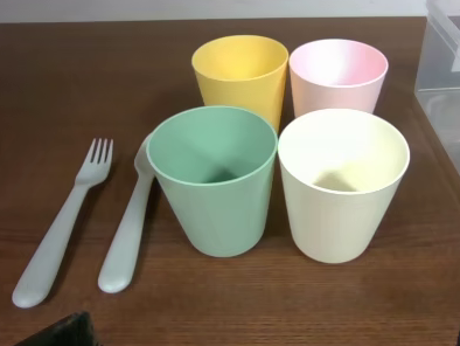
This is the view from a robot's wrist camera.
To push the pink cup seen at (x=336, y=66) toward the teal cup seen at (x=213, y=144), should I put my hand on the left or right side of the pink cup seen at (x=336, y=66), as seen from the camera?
right
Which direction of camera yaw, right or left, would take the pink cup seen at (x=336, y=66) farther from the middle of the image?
left
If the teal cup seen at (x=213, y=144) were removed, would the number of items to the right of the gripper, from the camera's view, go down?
no
